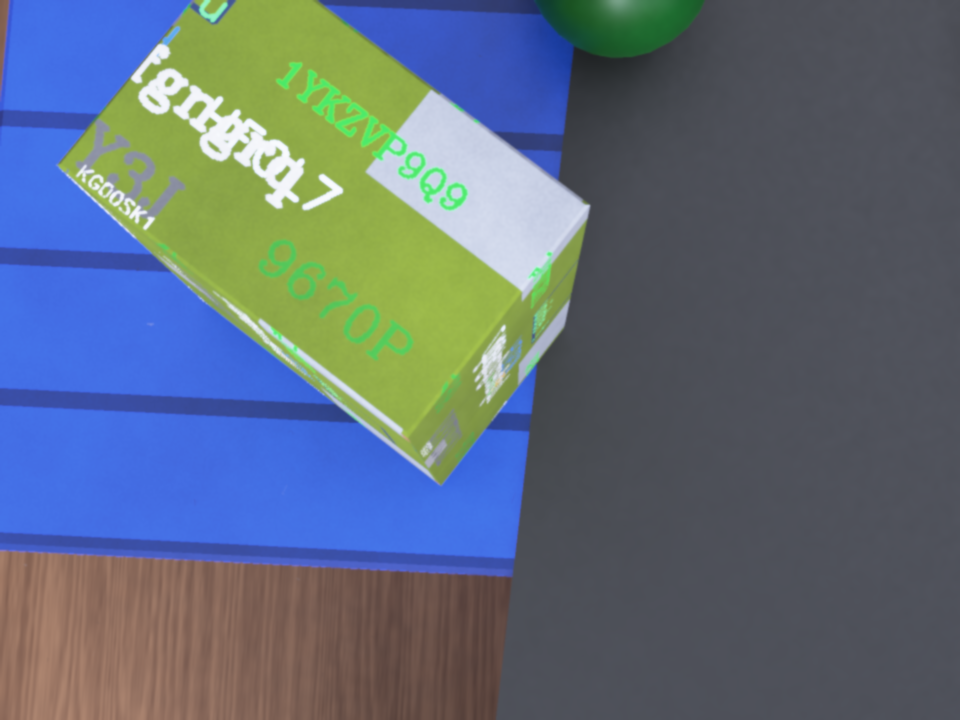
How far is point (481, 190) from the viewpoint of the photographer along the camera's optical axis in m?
0.348

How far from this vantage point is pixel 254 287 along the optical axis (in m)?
0.346

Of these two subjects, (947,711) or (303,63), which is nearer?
(303,63)

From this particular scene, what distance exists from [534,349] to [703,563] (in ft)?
0.298

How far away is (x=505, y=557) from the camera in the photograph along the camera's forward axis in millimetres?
508

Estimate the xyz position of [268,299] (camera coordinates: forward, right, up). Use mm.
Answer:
(345, -44, 13)

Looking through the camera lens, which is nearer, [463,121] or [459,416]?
[463,121]

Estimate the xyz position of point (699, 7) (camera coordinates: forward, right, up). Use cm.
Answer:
(49.6, 6.6, 10.6)

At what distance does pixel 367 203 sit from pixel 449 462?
14.4cm

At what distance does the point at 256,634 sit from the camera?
1.353m

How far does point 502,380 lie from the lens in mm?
448

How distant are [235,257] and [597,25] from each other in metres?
0.182

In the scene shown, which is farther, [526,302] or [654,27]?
[654,27]

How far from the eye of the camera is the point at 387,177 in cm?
34.8

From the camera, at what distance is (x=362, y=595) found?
1356 millimetres

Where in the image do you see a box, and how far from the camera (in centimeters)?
(340, 216), 34.8 centimeters

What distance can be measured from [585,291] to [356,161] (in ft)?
0.591

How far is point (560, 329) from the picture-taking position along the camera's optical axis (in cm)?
50.7
